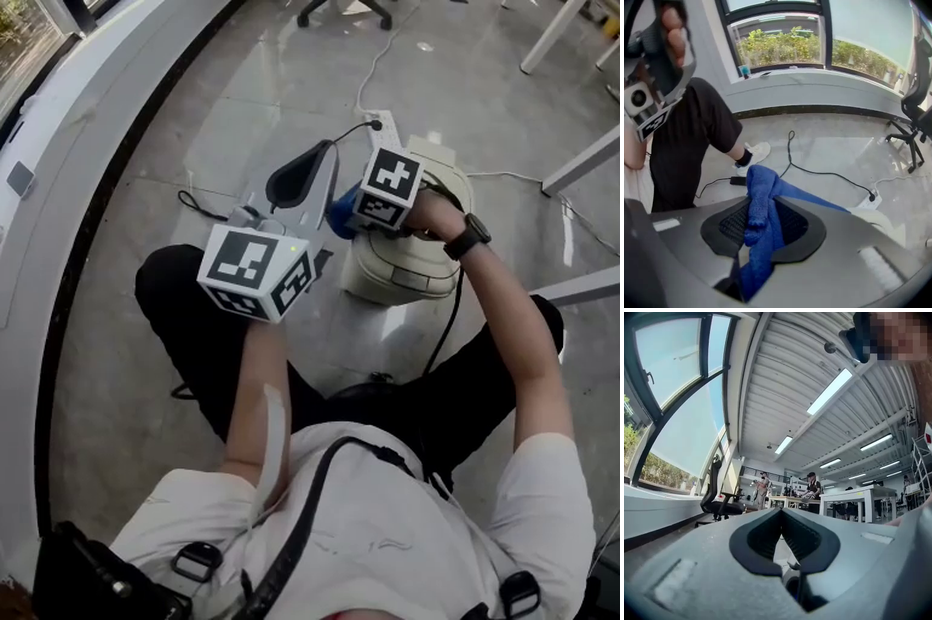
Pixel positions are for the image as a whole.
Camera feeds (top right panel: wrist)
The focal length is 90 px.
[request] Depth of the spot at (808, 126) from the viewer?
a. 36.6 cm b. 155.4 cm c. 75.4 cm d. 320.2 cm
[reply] c. 75.4 cm
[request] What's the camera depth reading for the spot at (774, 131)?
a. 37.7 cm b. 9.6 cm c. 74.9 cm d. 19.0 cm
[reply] c. 74.9 cm
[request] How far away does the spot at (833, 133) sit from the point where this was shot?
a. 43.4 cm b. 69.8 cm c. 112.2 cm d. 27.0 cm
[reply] b. 69.8 cm
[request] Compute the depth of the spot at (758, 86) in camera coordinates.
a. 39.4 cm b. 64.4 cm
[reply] b. 64.4 cm
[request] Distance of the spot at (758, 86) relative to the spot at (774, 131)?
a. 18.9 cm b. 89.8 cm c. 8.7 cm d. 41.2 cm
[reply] d. 41.2 cm
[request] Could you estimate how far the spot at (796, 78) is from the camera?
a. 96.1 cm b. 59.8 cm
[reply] b. 59.8 cm
